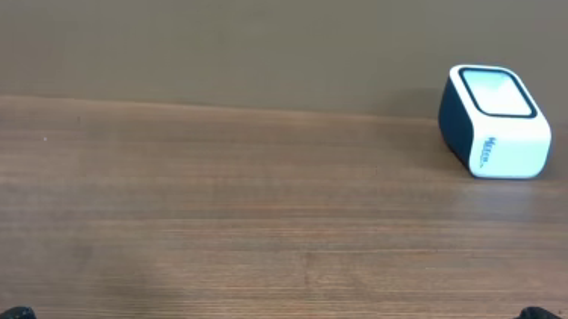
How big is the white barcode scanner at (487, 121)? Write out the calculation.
True span ≈ 11.4 cm
Edges: (440, 121), (546, 121)
Span in the image = 546 - 440 = 106 px
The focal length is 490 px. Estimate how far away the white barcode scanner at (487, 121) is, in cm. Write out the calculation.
Distance from the camera = focal length · true span / span in the image = 490 · 11.4 / 106 = 52.7 cm
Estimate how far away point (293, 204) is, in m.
0.457
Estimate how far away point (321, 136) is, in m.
0.589
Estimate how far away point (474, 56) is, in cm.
63.5
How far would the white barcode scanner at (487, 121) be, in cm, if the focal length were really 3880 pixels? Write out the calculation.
Distance from the camera = focal length · true span / span in the image = 3880 · 11.4 / 106 = 417.3 cm
